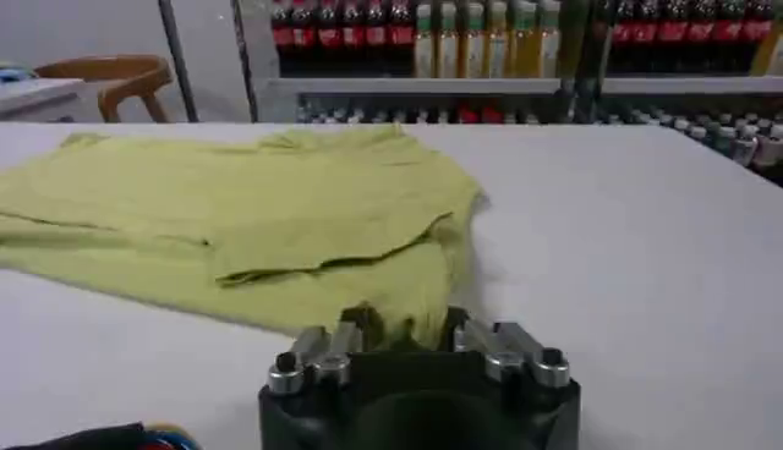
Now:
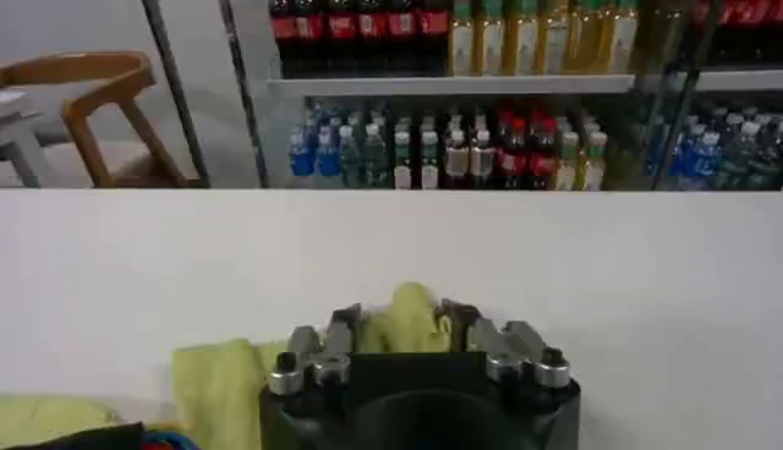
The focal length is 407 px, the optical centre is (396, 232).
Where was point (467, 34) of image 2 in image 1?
[428, 45]
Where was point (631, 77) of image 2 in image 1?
[558, 81]
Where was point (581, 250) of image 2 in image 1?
[444, 145]
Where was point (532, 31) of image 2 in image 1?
[479, 43]
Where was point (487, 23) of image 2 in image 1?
[444, 36]
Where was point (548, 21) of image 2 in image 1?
[491, 36]
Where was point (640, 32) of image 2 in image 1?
[561, 46]
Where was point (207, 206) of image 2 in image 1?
[234, 130]
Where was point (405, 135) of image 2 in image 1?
hidden
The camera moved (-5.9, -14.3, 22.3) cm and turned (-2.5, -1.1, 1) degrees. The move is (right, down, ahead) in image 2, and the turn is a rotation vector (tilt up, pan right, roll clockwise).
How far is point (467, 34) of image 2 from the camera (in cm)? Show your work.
In image 1: (428, 45)
Lens distortion: small
With the camera's turn undone = (428, 45) rotated by (2.5, 1.1, -1) degrees = (433, 22)
Shift in x = 433 − 467 = -34 px
Pixels from centre = 433 − 396 = 37 px
Depth = (focal length × move right − pixels from centre × move ahead) / shift = (407 × (-5.9) − 37 × 22.3) / (-34) = (-2401.3 − 825.1) / (-34) = -3226.4 / (-34) = 94.9 cm
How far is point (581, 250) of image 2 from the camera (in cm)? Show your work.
In image 1: (444, 145)
Lens distortion: small
With the camera's turn undone = (444, 145) rotated by (2.5, 1.1, -1) degrees = (451, 125)
Shift in x = 451 − 581 = -130 px
Pixels from centre = 451 − 396 = 55 px
Depth = (focal length × move right − pixels from centre × move ahead) / shift = (407 × (-5.9) − 55 × 22.3) / (-130) = (-2401.3 − 1226.5) / (-130) = -3627.8 / (-130) = 27.9 cm
